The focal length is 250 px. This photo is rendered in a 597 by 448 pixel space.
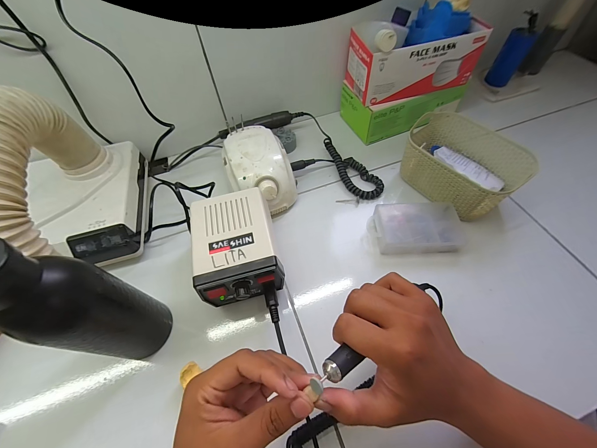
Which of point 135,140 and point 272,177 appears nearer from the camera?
point 272,177

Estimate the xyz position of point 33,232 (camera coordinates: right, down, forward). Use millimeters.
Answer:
(-266, 8, 253)

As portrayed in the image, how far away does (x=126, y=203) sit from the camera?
0.369 meters

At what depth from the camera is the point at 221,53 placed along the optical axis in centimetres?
48.7

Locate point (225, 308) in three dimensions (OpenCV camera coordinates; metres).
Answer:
(-0.101, 0.115, 0.345)

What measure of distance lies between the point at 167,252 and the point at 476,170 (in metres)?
0.514

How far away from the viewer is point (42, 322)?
19.4cm

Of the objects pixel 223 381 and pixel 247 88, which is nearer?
pixel 223 381

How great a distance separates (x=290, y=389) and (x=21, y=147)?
34.4 centimetres

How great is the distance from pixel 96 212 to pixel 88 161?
81mm

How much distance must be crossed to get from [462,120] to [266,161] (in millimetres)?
327

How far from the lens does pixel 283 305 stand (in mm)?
351

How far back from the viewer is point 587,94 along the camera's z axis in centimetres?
56.7

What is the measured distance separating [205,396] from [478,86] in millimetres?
754

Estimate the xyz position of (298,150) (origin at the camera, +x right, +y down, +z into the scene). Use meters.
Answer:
(0.001, -0.149, 0.514)

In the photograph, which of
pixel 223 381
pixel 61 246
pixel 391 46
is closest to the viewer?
pixel 223 381

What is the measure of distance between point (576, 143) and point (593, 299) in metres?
0.569

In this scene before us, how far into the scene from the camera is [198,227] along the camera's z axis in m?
0.316

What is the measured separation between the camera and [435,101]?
1.571 feet

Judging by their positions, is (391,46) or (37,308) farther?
(391,46)

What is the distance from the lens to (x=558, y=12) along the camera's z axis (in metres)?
0.523

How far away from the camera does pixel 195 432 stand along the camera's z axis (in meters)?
0.171

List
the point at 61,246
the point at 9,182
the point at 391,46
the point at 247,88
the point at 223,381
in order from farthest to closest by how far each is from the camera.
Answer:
the point at 247,88
the point at 391,46
the point at 61,246
the point at 9,182
the point at 223,381
